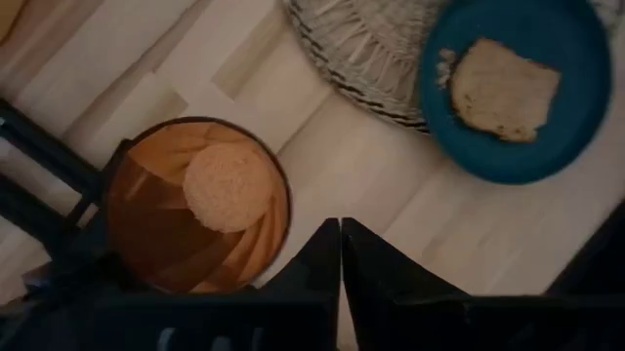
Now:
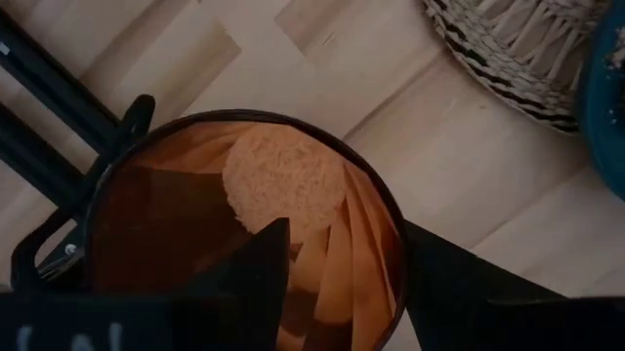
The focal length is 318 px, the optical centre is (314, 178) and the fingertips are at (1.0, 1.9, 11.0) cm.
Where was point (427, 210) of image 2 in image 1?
[345, 205]
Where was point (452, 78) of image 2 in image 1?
[343, 108]
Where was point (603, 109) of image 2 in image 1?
[441, 112]
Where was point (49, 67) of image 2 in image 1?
[36, 132]
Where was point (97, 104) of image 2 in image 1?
[75, 157]
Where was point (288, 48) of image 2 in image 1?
[223, 99]
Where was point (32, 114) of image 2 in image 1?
[20, 172]
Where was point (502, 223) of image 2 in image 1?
[402, 209]
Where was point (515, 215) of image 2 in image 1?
[408, 202]
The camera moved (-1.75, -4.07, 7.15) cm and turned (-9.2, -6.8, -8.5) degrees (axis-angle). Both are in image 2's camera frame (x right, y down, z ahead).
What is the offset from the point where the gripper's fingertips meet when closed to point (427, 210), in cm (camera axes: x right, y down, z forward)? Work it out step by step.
Same point in image 1: (345, 205)
Lens distortion: small
With the camera's turn undone = (345, 205) rotated by (9.2, 6.8, 8.5) degrees = (383, 161)
Disparity in y = 161 - 210 = -49 px
Pixels from centre = 161 - 178 = -17 px
Depth = (focal length * move down - pixels from centre * move ahead) / disparity = (318 * (-4.07) - (-17) * 7.15) / (-49) = (-1294.26 - (-121.55)) / (-49) = -1172.71 / (-49) = 23.9 cm
Right of the camera = (x - centre x) * depth / focal length = (427 - 314) * 23.9 / 318 = 8.5 cm
Down from the camera = (y - centre y) * depth / focal length = (210 - 178) * 23.9 / 318 = 2.4 cm
From the fingertips = (right, down, depth) - fingertips = (8.5, 2.4, 23.9) - (1.0, 1.9, 11.0) = (7.5, 0.5, 12.9) cm
Would the fingertips close on that exact spot? no
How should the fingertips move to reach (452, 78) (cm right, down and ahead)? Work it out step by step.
Same point in image 1: (343, 108)
Lens distortion: small
With the camera's turn undone = (343, 108) rotated by (9.2, 6.8, 8.5) degrees = (399, 59)
Disparity in x = 399 - 452 = -53 px
Pixels from centre = 399 - 314 = 85 px
Depth = (focal length * move right - pixels from centre * move ahead) / disparity = (318 * (-1.75) - 85 * 7.15) / (-53) = (-556.5 - 607.75) / (-53) = -1164.25 / (-53) = 22.0 cm
Right of the camera = (x - centre x) * depth / focal length = (452 - 314) * 22.0 / 318 = 9.5 cm
Down from the camera = (y - centre y) * depth / focal length = (78 - 178) * 22.0 / 318 = -6.9 cm
From the fingertips = (right, down, depth) - fingertips = (9.5, -6.9, 22.0) - (1.0, 1.9, 11.0) = (8.5, -8.8, 11.0) cm
Would the fingertips close on that exact spot? no
